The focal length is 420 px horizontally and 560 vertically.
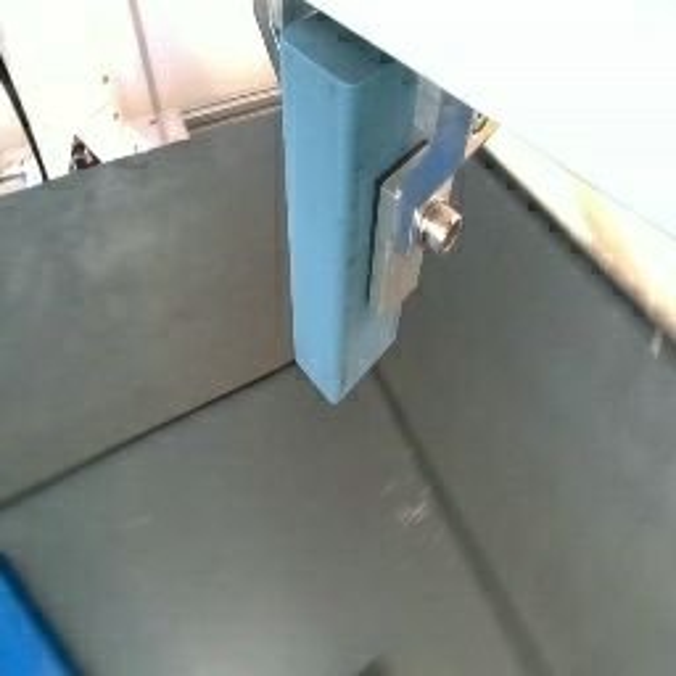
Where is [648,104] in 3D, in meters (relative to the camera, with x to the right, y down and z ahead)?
(0.047, -0.026, 0.060)

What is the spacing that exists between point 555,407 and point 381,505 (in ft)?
0.563

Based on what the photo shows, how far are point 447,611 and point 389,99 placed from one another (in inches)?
13.75

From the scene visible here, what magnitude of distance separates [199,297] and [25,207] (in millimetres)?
168

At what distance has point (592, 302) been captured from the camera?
1.122ft

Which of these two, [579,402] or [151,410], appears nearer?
[579,402]

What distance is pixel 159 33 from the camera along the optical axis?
841 mm

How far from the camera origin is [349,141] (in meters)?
0.105

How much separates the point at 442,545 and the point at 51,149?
54.0cm

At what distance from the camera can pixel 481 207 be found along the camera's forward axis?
0.419 meters

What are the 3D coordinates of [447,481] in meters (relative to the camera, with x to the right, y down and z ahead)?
(0.116, 0.104, 0.407)

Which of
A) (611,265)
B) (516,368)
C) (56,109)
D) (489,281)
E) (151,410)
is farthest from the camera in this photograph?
(56,109)

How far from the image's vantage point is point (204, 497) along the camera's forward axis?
407 millimetres

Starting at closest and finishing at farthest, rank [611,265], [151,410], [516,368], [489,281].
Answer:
[611,265], [516,368], [489,281], [151,410]

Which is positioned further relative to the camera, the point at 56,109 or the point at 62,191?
the point at 56,109

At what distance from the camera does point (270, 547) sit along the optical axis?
384mm

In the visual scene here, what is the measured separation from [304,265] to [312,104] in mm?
44

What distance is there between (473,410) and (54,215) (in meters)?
0.427

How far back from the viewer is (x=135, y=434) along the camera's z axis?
43.1 centimetres

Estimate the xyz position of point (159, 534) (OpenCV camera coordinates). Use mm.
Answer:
(-161, 137, 388)

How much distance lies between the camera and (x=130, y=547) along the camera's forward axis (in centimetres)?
38.1

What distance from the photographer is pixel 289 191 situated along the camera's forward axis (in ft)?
0.427

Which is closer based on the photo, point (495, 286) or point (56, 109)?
point (495, 286)
